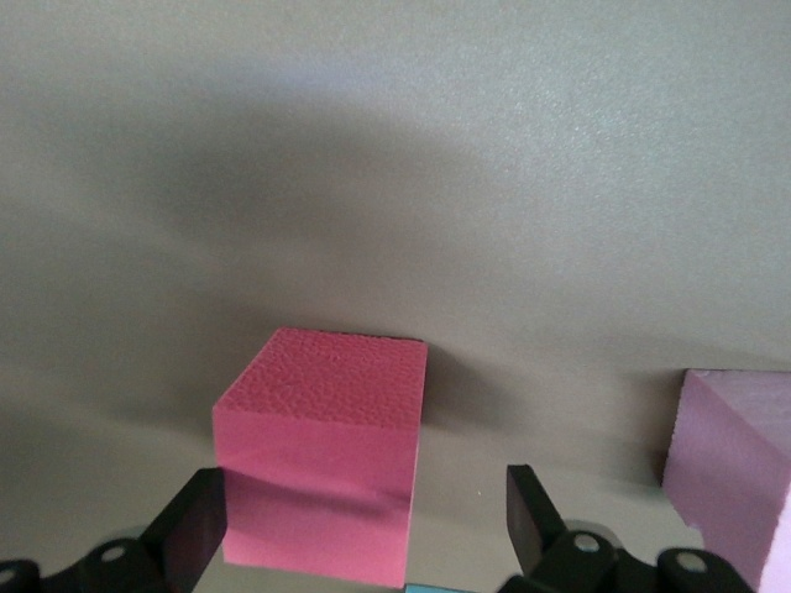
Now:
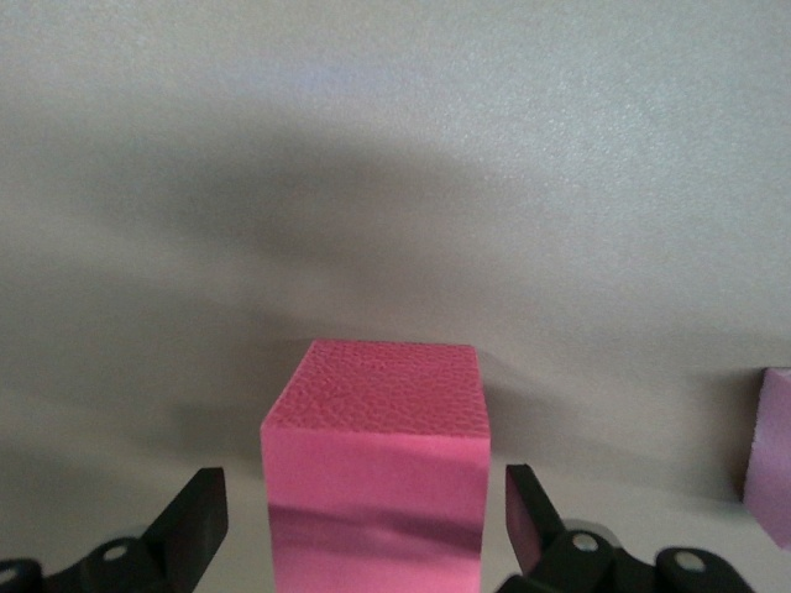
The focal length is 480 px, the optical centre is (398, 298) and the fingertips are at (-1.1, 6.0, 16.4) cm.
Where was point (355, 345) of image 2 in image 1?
[315, 335]
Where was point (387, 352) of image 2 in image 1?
[344, 344]
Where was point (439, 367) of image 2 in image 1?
[388, 361]
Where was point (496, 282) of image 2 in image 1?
[452, 282]
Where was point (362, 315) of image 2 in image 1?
[327, 305]
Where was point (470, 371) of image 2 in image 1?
[416, 367]
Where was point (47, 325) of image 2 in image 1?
[35, 298]
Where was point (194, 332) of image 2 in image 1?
[171, 312]
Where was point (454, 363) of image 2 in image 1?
[403, 358]
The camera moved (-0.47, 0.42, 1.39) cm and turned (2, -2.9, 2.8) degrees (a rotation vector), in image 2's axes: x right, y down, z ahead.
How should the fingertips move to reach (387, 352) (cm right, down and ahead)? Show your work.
In image 1: (344, 344)
Lens distortion: small, but there's too little parallax to triangulate reliably
Estimated depth ≈ 16.4 cm
Right of the camera = (x - centre x) * depth / focal length = (387 - 398) * 16.4 / 480 = -0.4 cm
Down from the camera = (y - centre y) * depth / focal length = (352 - 298) * 16.4 / 480 = 1.8 cm
From the fingertips = (right, down, depth) - fingertips = (-0.4, 1.8, 16.4) - (-1.1, 6.0, 16.4) = (0.7, -4.2, 0.0) cm
Between the fingers? no
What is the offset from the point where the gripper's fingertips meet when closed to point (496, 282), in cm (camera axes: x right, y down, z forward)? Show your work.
In image 1: (452, 282)
Lens distortion: small
Corrected for the turn = (452, 282) rotated by (-2, 2.9, -2.8) degrees = (476, 295)
Shift in x = 476 - 496 = -20 px
Pixels from centre = 476 - 398 = 78 px
Depth = (focal length * move right - pixels from centre * move ahead) / shift = (480 * (-0.47) - 78 * 1.39) / (-20) = (-225.6 - 108.42) / (-20) = -334.02 / (-20) = 16.7 cm
Right of the camera = (x - centre x) * depth / focal length = (496 - 398) * 16.7 / 480 = 3.4 cm
Down from the camera = (y - centre y) * depth / focal length = (282 - 298) * 16.7 / 480 = -0.6 cm
From the fingertips = (right, down, depth) - fingertips = (3.4, -0.6, 16.7) - (-1.1, 6.0, 16.4) = (4.5, -6.6, 0.3) cm
Between the fingers? no
